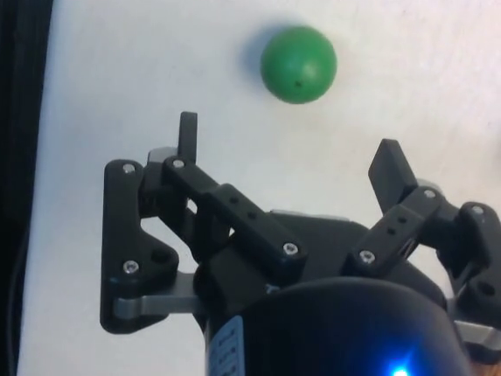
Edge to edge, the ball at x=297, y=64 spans 0.04 m.
